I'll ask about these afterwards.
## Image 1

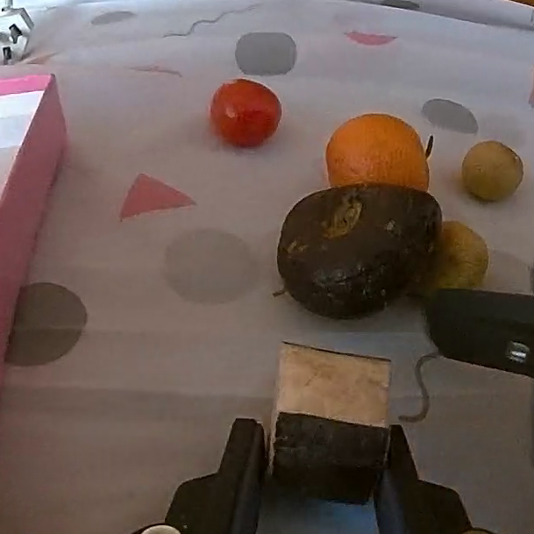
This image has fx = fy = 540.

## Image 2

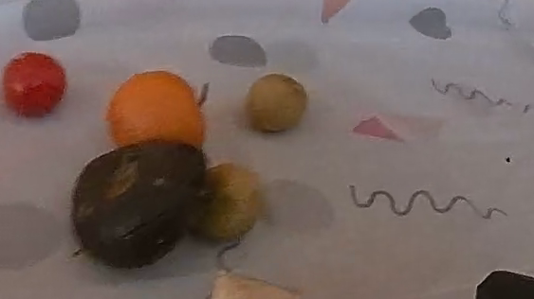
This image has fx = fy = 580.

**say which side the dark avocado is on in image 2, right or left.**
left

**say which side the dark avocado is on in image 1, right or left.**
right

